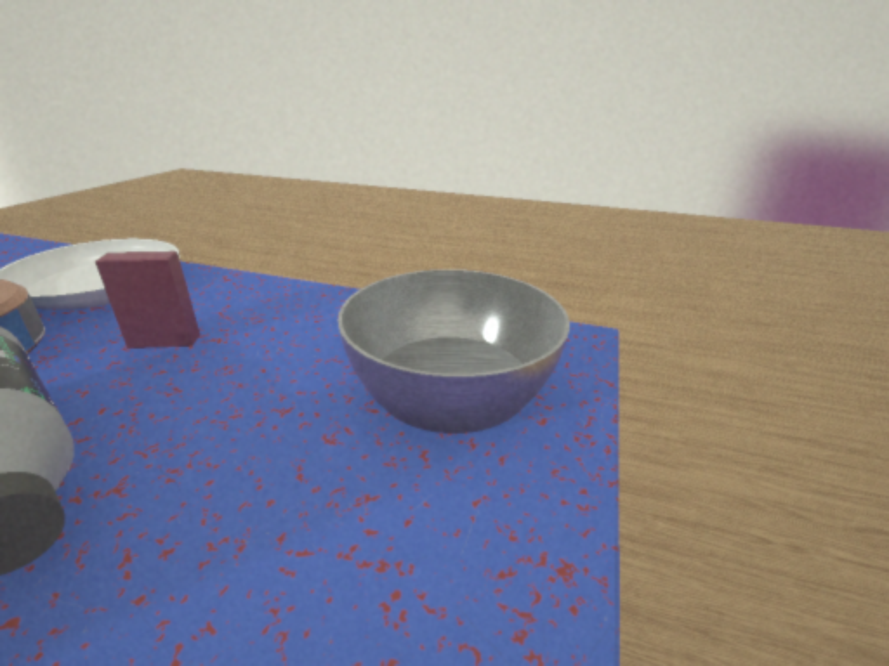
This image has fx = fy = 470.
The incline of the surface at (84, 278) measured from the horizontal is 0°.
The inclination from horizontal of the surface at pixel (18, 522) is 90°.
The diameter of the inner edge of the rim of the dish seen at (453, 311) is 12 cm.
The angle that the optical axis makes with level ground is 29°.
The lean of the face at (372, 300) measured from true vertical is 9°.
